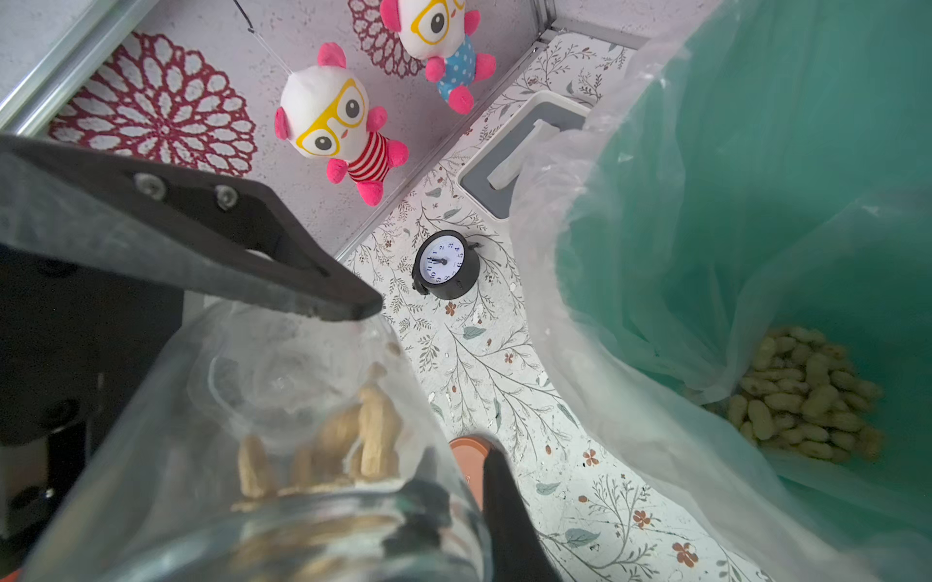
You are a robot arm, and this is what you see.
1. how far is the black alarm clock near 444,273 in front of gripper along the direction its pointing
13.6in
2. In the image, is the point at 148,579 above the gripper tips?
no
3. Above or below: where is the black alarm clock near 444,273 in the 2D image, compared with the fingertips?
above
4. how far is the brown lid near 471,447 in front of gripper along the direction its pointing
7.4in
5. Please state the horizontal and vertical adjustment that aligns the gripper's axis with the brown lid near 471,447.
0.3in to the right, 8.9in down
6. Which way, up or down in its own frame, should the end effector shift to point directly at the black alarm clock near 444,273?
down
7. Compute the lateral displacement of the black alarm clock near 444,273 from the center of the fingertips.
1.1in to the left
